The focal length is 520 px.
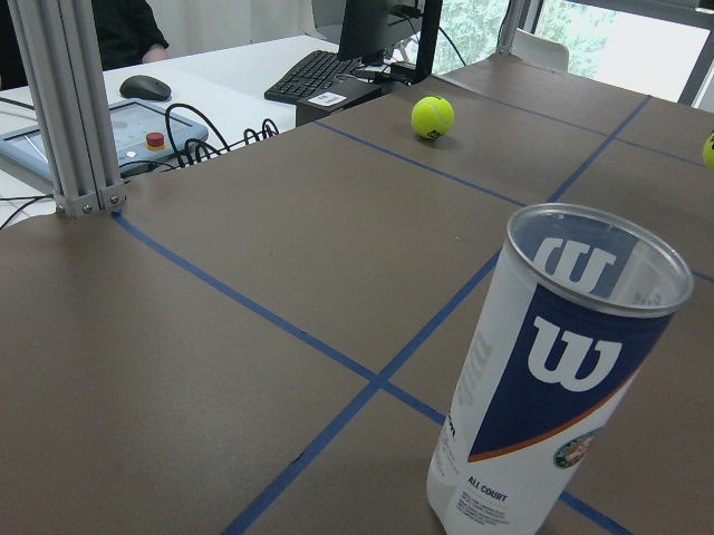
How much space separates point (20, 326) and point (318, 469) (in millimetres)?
260

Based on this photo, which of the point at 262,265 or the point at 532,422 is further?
the point at 262,265

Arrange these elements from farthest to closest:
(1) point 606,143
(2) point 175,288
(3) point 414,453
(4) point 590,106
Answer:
1. (4) point 590,106
2. (1) point 606,143
3. (2) point 175,288
4. (3) point 414,453

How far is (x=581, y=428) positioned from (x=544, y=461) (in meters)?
0.031

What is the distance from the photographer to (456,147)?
0.760m

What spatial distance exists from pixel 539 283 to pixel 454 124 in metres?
0.665

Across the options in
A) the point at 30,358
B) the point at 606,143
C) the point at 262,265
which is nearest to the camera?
the point at 30,358

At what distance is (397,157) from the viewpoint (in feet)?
2.333

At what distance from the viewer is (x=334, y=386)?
390 mm

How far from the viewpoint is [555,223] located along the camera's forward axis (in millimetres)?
244

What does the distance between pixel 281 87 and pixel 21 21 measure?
2.371ft

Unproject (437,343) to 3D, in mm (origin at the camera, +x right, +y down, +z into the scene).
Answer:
(68, 63, 438)

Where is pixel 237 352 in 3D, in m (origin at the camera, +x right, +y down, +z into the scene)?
(-0.094, 0.065, 0.405)

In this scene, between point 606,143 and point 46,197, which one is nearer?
point 46,197

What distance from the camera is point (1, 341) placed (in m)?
0.388

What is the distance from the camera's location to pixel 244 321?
433 millimetres

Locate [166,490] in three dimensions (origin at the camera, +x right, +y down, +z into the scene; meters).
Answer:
(-0.115, 0.134, 0.314)

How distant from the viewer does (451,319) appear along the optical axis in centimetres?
46.5

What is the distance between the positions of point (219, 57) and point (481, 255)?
1.005m

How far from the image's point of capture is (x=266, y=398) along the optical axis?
0.375 m

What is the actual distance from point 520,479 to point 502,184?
48.1cm

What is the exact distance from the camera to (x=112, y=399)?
0.360 metres

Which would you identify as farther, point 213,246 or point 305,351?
point 213,246
